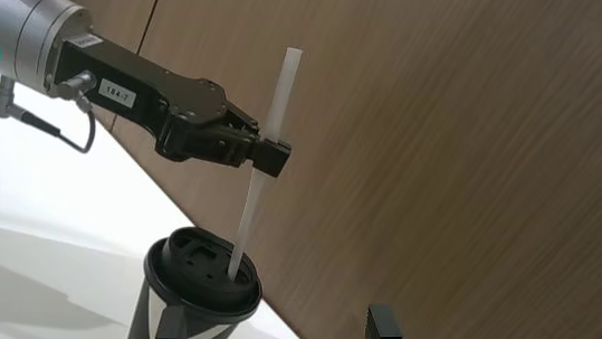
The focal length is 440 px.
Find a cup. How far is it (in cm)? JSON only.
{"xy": [185, 264], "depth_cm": 30.3}
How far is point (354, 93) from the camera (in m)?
0.429
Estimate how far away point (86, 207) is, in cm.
50.5
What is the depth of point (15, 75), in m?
0.252
